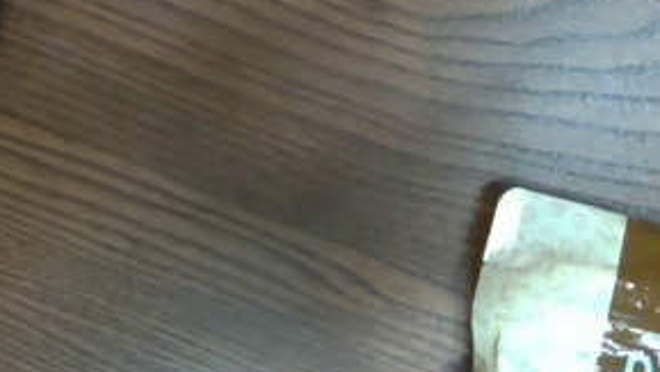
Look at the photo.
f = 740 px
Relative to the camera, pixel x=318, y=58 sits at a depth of 27 centimetres.
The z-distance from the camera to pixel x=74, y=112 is 28 centimetres.
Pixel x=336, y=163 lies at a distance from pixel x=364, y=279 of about 5 centimetres.
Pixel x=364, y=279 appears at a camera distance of 28 centimetres.
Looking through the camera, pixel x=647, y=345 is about 24 centimetres away.
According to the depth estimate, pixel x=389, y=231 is 27 centimetres from the camera.
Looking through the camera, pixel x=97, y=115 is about 28 centimetres away.
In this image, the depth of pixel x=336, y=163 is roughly 27 centimetres.
